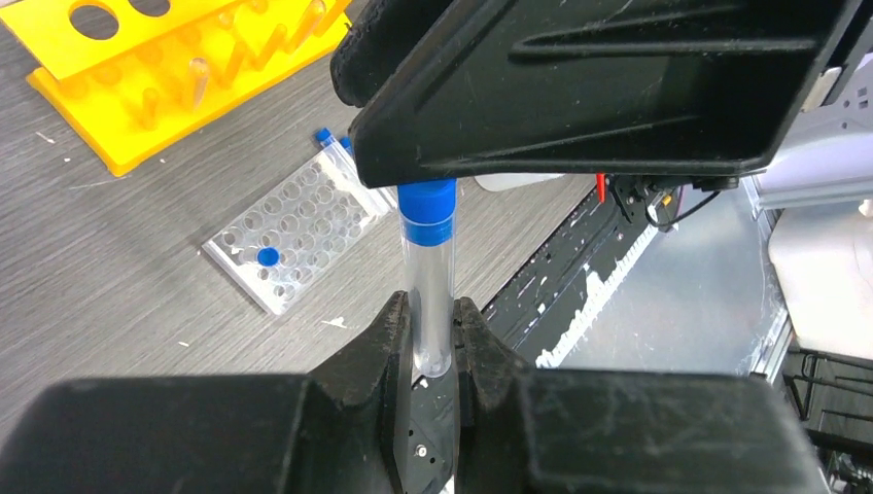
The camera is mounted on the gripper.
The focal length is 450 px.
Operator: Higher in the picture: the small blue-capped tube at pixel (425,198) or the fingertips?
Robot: the small blue-capped tube at pixel (425,198)
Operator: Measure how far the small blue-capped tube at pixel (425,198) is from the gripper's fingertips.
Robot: approx 6.0 centimetres
